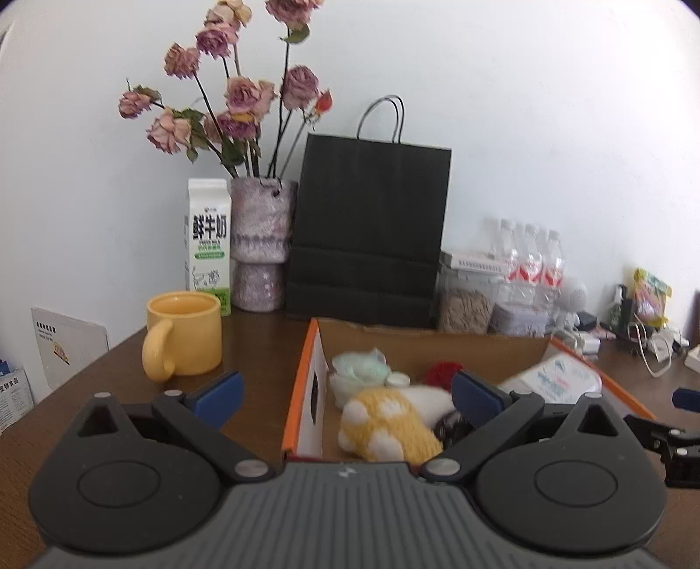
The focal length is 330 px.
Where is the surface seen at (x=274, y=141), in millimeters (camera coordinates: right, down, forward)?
(-146, -302, 593)

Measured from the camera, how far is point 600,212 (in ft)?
2.015

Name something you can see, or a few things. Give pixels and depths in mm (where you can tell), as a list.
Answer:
- white cap (397, 379)
- yellow mug (184, 335): 328 mm
- pale green wrapped cup (356, 370): 313 mm

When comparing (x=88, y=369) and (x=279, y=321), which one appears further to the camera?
(x=279, y=321)

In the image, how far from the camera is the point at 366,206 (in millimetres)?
536

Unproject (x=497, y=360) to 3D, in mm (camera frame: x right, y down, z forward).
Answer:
(198, 90, 396)

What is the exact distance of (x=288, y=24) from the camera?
32.8 cm

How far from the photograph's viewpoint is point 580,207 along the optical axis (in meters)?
0.616

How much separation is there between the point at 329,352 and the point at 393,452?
0.656ft

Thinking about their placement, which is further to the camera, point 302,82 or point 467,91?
point 467,91

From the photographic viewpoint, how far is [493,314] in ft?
1.929

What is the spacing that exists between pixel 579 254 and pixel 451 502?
815mm

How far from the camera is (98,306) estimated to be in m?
0.714

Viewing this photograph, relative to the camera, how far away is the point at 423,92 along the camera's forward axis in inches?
22.66

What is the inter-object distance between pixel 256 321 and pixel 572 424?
0.521 metres

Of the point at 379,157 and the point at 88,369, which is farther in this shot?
the point at 379,157

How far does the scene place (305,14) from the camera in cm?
31.0

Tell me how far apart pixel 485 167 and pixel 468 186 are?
58 mm
